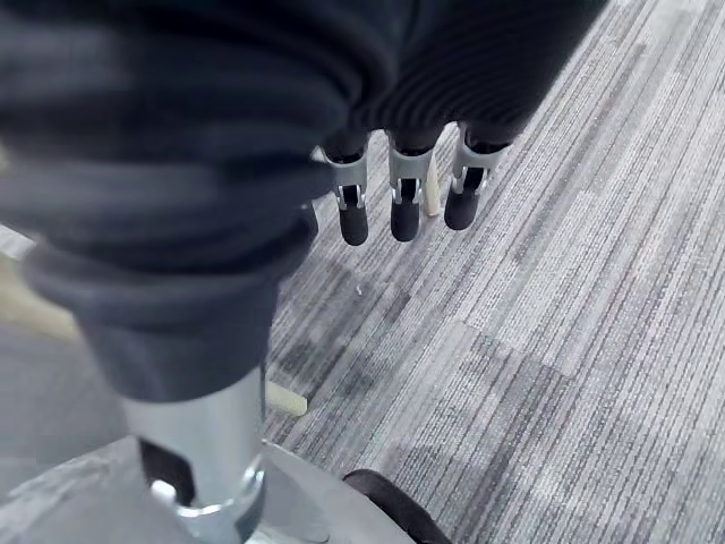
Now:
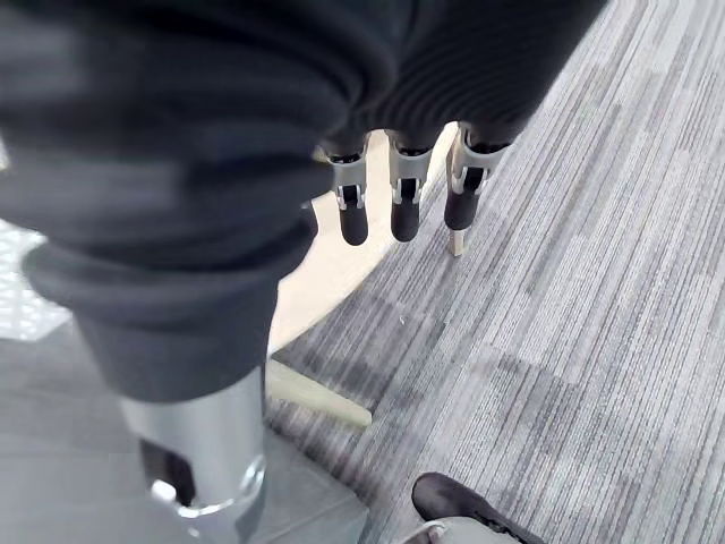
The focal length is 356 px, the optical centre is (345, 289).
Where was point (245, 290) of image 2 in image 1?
on the gripper
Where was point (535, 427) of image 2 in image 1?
[512, 431]
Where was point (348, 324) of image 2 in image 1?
[296, 294]
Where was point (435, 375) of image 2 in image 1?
[391, 357]
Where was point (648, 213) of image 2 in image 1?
[678, 165]
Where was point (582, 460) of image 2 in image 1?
[574, 480]
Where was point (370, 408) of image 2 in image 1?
[308, 395]
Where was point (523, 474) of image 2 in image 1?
[491, 492]
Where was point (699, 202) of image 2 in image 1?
out of view
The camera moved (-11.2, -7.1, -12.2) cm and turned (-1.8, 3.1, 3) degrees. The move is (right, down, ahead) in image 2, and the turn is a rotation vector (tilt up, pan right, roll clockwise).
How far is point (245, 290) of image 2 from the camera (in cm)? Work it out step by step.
Same point in image 1: it moves with the camera, so can't triangulate
Estimated depth ≈ 6.2 cm
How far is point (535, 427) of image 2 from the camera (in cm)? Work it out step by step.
Same point in image 1: (512, 431)
Lens distortion: small
Without the rotation = (512, 431) rotated by (1.8, -3.1, -3) degrees = (494, 407)
Parallax in x = 494 - 535 = -41 px
Pixels from centre = 494 - 345 = 149 px
Depth = (focal length × move right - pixels from centre × move ahead) / parallax = (356 × (-11.2) - 149 × (-12.2)) / (-41) = (-3987.2 - (-1817.8)) / (-41) = -2169.4 / (-41) = 52.9 cm
